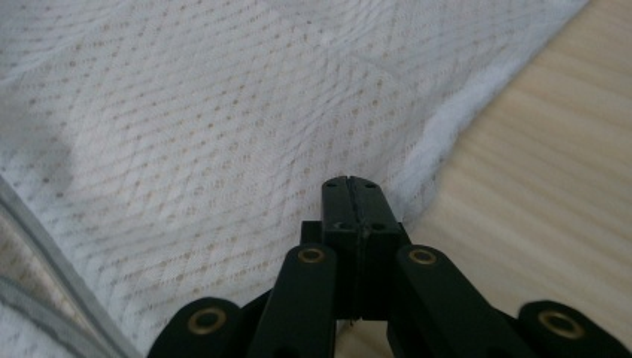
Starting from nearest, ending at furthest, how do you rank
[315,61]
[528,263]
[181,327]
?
[181,327] → [528,263] → [315,61]

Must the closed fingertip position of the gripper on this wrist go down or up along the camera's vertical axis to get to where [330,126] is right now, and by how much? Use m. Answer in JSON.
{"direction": "up", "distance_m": 0.031}

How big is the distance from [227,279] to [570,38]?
0.618 feet

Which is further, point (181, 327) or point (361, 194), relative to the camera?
point (361, 194)

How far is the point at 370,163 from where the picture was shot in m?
0.142

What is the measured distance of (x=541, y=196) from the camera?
0.129 metres

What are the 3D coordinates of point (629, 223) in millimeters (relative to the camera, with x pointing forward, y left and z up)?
(122, -119, -17)

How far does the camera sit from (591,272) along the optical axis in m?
0.119

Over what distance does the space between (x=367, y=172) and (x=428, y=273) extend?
2.99 inches

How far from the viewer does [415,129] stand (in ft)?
0.480

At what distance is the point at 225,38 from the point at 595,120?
17.5cm

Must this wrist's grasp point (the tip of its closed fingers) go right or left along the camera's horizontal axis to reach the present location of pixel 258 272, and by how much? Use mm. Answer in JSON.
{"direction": "left", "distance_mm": 31}

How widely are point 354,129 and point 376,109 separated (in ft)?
0.047

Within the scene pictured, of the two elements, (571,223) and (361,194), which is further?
(571,223)

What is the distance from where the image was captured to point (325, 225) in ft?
0.251

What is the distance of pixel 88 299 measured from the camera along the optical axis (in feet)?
0.375

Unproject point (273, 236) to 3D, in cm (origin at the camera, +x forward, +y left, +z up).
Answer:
(13.5, 1.7, -2.4)

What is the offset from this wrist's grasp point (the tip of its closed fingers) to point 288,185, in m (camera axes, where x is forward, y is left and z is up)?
(0.030, 0.021, 0.004)

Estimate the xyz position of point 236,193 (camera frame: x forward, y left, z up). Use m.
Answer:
(0.144, 0.035, -0.006)

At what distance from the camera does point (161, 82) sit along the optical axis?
0.164 meters

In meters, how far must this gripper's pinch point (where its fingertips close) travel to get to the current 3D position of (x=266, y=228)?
0.041

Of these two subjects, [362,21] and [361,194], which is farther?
[362,21]

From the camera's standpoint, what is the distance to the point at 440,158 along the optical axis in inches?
5.17

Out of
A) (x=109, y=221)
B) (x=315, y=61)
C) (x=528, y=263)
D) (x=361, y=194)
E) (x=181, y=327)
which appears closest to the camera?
(x=181, y=327)

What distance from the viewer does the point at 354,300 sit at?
7.7 cm

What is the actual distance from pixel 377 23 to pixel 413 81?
3.8cm

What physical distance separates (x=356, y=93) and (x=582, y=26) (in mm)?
110
